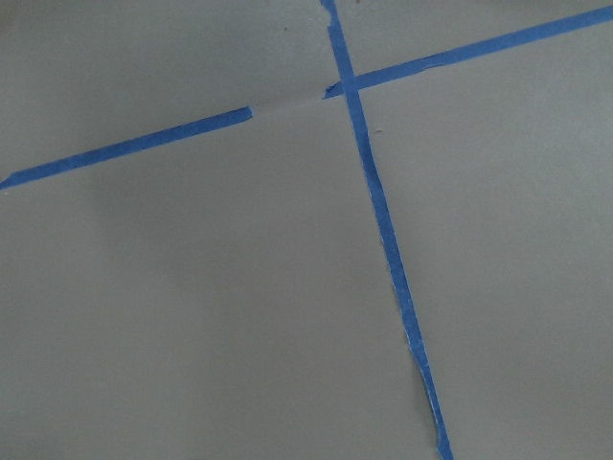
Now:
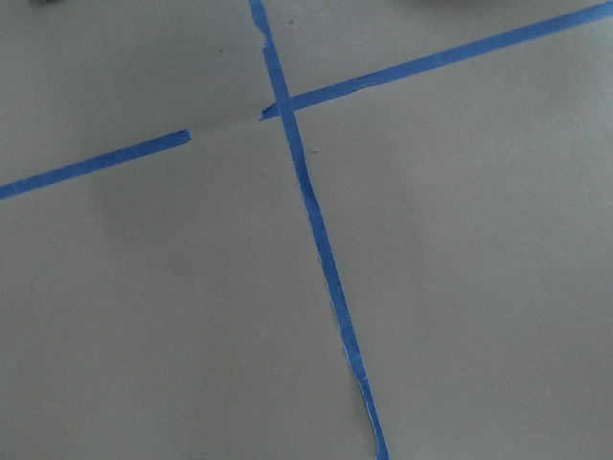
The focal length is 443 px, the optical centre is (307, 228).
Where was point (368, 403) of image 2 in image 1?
[429, 391]
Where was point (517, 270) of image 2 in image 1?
[586, 257]
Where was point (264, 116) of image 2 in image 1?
[328, 94]
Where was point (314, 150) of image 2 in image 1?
[378, 130]
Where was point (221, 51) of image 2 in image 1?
[285, 28]
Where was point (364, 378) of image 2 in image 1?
[426, 364]
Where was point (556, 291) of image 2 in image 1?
out of view
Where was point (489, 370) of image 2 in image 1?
[557, 359]
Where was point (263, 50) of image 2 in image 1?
[329, 28]
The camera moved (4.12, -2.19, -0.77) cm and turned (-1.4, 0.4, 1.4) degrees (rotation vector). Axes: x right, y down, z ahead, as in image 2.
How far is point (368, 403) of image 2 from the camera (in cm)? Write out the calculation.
Same point in image 1: (429, 391)
Lens distortion: small
Corrected for the turn = (429, 391) rotated by (1.4, -0.4, -1.4) degrees = (428, 376)
Shift in x = 428 - 368 = 60 px
Pixels from centre = 428 - 307 = 121 px
Depth = (focal length * move right - pixels from centre * move ahead) / shift = (443 * 4.12 - 121 * (-0.77)) / 60 = (1825.16 - (-93.17)) / 60 = 1918.33 / 60 = 32.0 cm
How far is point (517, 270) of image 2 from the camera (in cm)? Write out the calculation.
Same point in image 1: (586, 257)
Lens distortion: small
Corrected for the turn = (586, 257) rotated by (1.4, -0.4, -1.4) degrees = (582, 239)
Shift in x = 582 - 517 = 65 px
Pixels from centre = 582 - 307 = 275 px
Depth = (focal length * move right - pixels from centre * move ahead) / shift = (443 * 4.12 - 275 * (-0.77)) / 65 = (1825.16 - (-211.75)) / 65 = 2036.91 / 65 = 31.3 cm
